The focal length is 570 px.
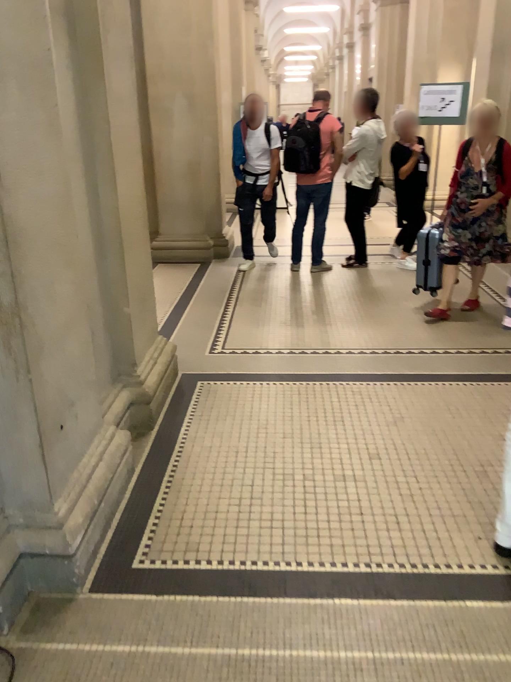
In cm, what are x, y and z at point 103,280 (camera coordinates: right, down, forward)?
(-72, -28, 267)

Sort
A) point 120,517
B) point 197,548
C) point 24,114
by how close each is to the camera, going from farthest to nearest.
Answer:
1. point 120,517
2. point 197,548
3. point 24,114

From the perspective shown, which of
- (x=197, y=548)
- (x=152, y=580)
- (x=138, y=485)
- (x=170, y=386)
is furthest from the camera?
(x=170, y=386)

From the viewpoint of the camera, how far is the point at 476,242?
14.2ft

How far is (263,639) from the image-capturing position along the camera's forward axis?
171 centimetres

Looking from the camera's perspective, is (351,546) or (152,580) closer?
(152,580)

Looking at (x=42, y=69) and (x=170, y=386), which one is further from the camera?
(x=170, y=386)

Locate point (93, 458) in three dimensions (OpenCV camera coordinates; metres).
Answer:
(-0.63, 0.46, 2.18)

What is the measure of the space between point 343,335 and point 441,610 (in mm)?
2479

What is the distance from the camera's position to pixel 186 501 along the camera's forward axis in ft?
7.73

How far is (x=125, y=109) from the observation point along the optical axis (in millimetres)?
2670

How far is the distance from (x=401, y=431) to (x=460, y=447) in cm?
29

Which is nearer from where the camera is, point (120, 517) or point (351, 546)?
point (351, 546)

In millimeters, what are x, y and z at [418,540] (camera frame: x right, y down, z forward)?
(599, 749, 2100)

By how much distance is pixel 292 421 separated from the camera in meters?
2.98

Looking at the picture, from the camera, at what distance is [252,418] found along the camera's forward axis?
9.88 ft

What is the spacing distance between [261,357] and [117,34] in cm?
205

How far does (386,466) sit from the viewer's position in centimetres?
256

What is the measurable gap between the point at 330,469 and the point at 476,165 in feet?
8.91

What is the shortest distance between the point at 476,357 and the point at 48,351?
2.83 m

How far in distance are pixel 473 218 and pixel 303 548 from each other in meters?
3.12

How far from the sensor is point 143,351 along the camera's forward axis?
3.13 metres

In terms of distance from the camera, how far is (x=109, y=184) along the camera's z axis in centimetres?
259
